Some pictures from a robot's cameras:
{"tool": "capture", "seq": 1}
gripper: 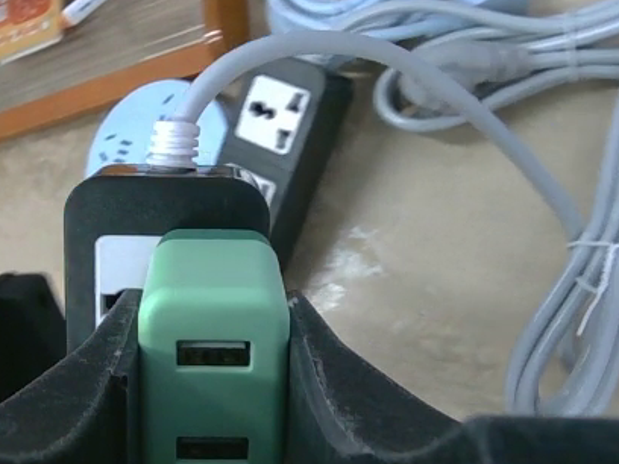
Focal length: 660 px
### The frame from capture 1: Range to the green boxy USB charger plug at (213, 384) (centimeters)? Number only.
11

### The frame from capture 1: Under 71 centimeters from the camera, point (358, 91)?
yep

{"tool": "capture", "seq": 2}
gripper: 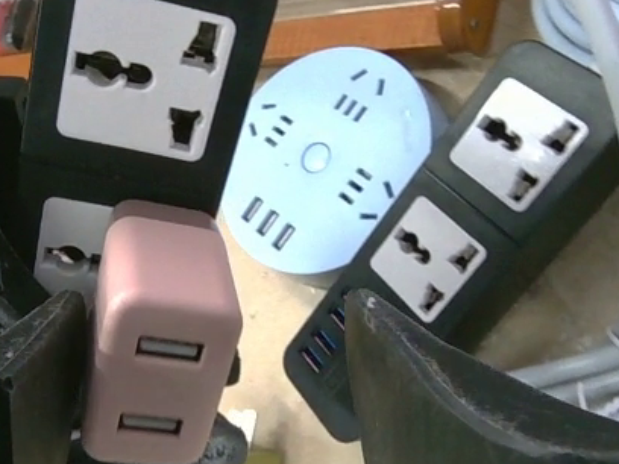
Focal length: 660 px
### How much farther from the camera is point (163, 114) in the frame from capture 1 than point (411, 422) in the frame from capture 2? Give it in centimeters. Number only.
31

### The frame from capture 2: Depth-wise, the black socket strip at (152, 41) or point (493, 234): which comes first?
black socket strip at (152, 41)

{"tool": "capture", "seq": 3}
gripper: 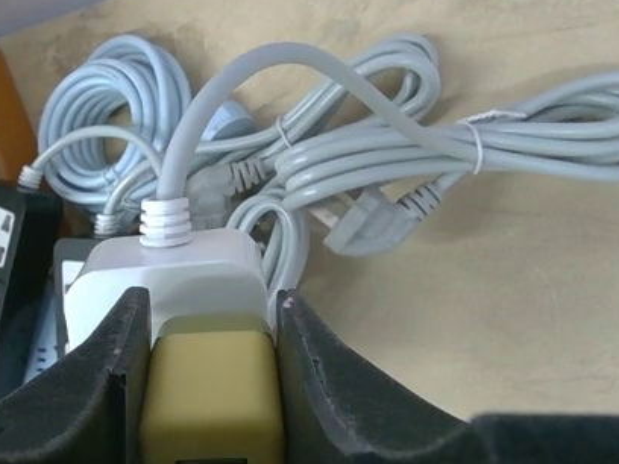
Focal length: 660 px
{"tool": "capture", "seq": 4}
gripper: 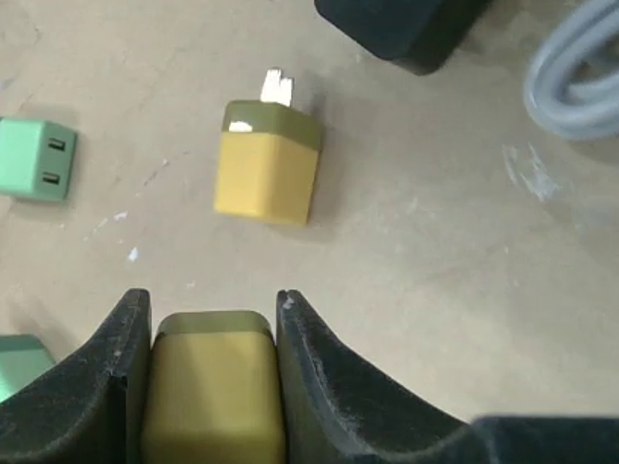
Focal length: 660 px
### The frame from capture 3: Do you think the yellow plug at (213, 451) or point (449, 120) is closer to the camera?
yellow plug at (213, 451)

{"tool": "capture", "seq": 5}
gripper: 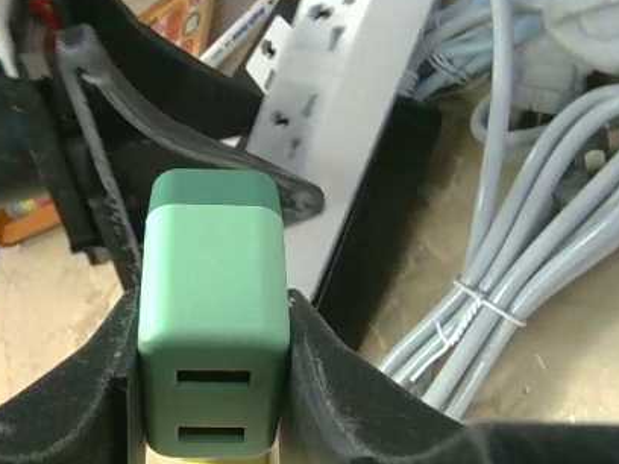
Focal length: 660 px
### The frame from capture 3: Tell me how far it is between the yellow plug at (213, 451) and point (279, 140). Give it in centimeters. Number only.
27

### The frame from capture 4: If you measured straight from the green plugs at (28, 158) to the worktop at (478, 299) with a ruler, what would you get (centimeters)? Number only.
23

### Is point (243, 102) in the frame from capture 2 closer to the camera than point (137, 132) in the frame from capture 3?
yep

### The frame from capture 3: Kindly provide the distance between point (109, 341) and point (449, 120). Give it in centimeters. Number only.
28

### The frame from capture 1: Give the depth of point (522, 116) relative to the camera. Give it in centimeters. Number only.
35

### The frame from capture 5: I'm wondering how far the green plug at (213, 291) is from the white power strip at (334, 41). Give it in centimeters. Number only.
19

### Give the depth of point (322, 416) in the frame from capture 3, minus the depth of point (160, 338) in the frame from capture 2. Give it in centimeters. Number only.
-4

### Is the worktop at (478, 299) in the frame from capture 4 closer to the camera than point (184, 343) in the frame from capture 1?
nope

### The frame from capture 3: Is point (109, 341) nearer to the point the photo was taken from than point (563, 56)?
yep

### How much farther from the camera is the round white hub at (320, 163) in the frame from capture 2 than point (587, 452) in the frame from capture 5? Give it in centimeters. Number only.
26

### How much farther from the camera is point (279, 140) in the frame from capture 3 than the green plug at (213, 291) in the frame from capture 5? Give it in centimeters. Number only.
25

